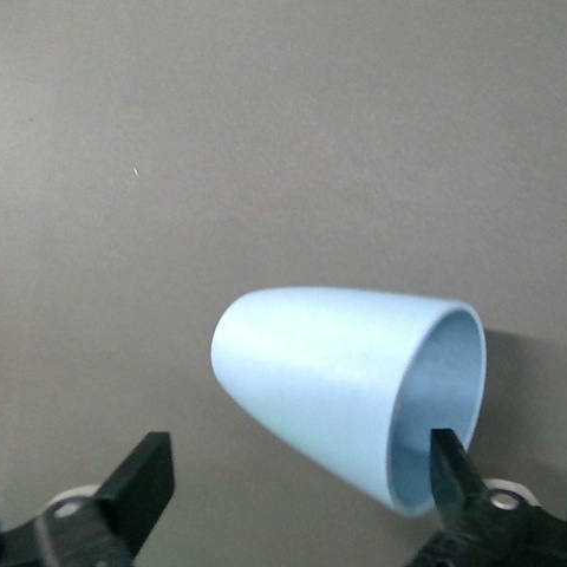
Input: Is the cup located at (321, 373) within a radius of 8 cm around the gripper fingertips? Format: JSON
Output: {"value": true}
